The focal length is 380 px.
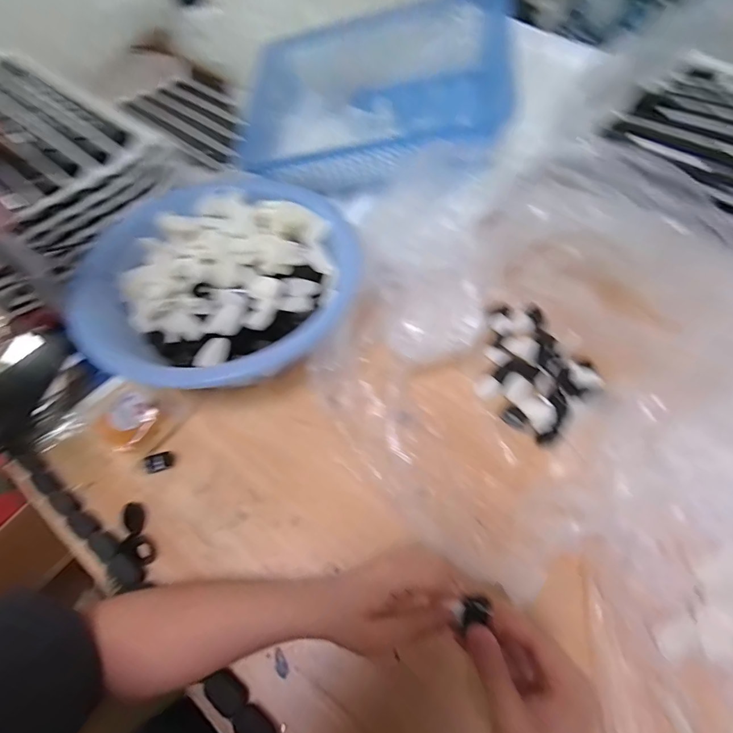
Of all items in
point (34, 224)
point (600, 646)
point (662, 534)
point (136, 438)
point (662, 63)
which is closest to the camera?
point (600, 646)

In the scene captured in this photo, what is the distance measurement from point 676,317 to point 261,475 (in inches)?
19.42

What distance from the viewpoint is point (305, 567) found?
0.388 metres

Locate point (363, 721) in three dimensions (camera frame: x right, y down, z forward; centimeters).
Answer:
(-0.3, 31.5, 33.6)

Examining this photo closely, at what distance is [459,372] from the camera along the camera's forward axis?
1.558ft

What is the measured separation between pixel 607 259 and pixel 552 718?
1.457 ft

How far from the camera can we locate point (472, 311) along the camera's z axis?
44.4cm

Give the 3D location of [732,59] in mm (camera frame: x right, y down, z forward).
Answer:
(569, -476, 589)

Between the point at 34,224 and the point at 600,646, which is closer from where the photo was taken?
the point at 600,646

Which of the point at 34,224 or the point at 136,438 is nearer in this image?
the point at 136,438

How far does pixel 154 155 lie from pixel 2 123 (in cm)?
22.5

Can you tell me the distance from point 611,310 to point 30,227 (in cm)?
77.1

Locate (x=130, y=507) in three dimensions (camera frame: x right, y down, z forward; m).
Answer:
(-0.258, 0.154, 0.416)

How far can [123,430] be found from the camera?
44.1 centimetres

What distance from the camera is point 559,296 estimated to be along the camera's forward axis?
0.492 m

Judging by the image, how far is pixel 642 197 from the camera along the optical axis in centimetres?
43.6

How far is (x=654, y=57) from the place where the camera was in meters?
0.623

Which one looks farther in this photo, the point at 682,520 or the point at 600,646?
the point at 682,520

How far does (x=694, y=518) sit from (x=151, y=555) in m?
0.552

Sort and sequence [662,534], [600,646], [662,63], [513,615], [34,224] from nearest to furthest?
[513,615] → [600,646] → [662,534] → [34,224] → [662,63]

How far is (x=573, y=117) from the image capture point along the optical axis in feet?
1.743

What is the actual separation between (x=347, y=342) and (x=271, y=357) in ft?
0.343

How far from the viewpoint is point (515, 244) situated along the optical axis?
50.7 centimetres
